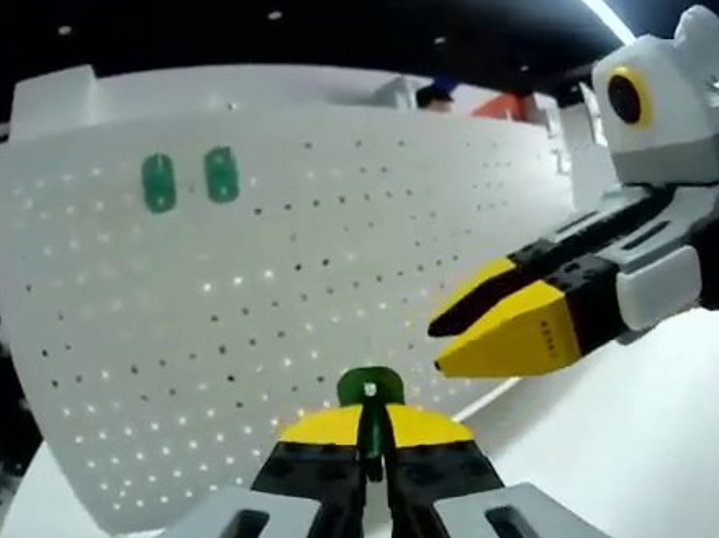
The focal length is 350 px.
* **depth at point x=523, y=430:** 337 mm.
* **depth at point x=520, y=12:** 2288 mm.
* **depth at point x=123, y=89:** 2038 mm.
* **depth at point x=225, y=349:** 261 mm.
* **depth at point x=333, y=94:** 2832 mm.
